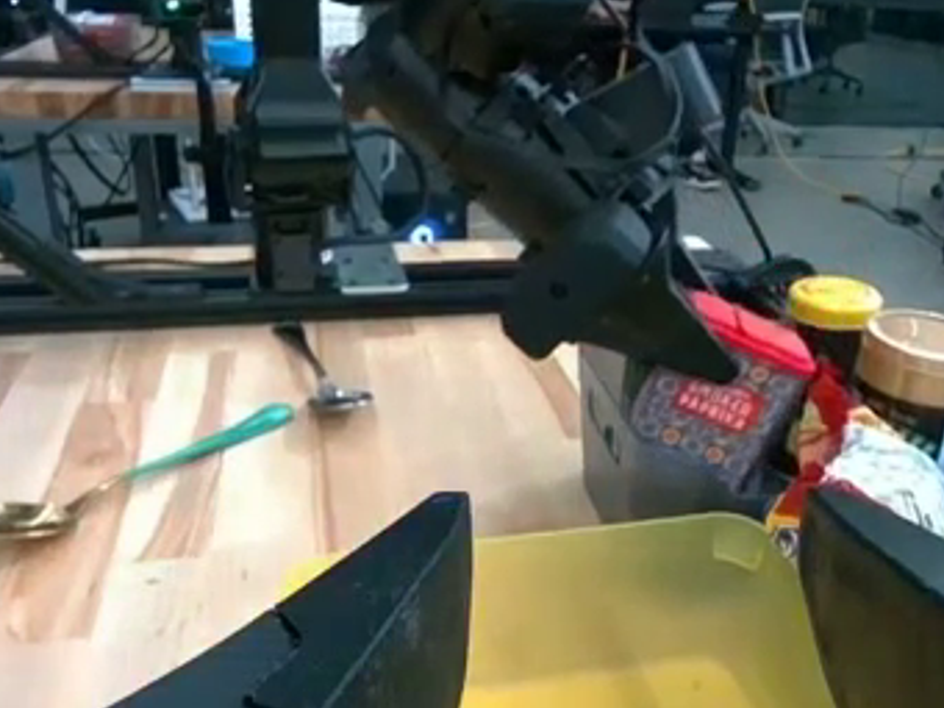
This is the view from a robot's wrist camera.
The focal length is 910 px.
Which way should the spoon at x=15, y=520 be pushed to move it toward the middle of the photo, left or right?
right

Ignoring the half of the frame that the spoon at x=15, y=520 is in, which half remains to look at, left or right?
right

